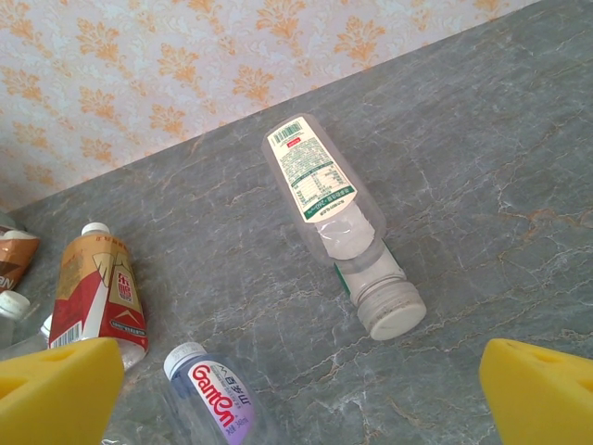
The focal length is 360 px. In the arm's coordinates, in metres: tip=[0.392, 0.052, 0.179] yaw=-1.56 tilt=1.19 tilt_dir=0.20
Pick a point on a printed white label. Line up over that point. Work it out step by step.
Printed white label: at (324, 199)
Where the gripper would land: (422, 442)
Offset right in the picture ≈ -0.026 m
Offset up in the picture ≈ 0.144 m
Picture right, in the arm's axes = (cos(yaw), sin(yaw)) = (cos(-1.56), sin(-1.56)) = (0.011, -1.000)
Picture up, in the arm's axes = (-sin(yaw), cos(yaw)) = (1.000, 0.011)
Move = offset right * picture right + offset up * picture up = -0.026 * (0.011, -1.000) + 0.144 * (1.000, 0.011) = (0.144, 0.028) m
Target = tip + move = (0.392, 0.052) + (0.144, 0.028) = (0.536, 0.080) m
Length of the move = sqrt(0.144^2 + 0.028^2) = 0.147 m
Lined up before moving (within 0.02 m)? 0.147 >= 0.02, so no
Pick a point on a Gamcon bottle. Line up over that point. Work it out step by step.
Gamcon bottle: at (218, 403)
Where the gripper would land: (422, 442)
Offset right in the picture ≈ -0.108 m
Offset up in the picture ≈ 0.021 m
Picture right, in the arm's axes = (cos(yaw), sin(yaw)) = (cos(-1.56), sin(-1.56)) = (0.011, -1.000)
Picture up, in the arm's axes = (-sin(yaw), cos(yaw)) = (1.000, 0.011)
Move = offset right * picture right + offset up * picture up = -0.108 * (0.011, -1.000) + 0.021 * (1.000, 0.011) = (0.020, 0.108) m
Target = tip + move = (0.392, 0.052) + (0.020, 0.108) = (0.412, 0.160) m
Length of the move = sqrt(0.020^2 + 0.108^2) = 0.110 m
Lined up before moving (within 0.02 m)? 0.110 >= 0.02, so no
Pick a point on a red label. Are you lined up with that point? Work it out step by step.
Red label: at (97, 297)
Where the gripper would land: (422, 442)
Offset right in the picture ≈ -0.243 m
Offset up in the picture ≈ 0.118 m
Picture right, in the arm's axes = (cos(yaw), sin(yaw)) = (cos(-1.56), sin(-1.56)) = (0.011, -1.000)
Picture up, in the arm's axes = (-sin(yaw), cos(yaw)) = (1.000, 0.011)
Move = offset right * picture right + offset up * picture up = -0.243 * (0.011, -1.000) + 0.118 * (1.000, 0.011) = (0.115, 0.244) m
Target = tip + move = (0.392, 0.052) + (0.115, 0.244) = (0.507, 0.296) m
Length of the move = sqrt(0.115^2 + 0.244^2) = 0.270 m
Lined up (within 0.02 m)? 0.270 >= 0.02, so no
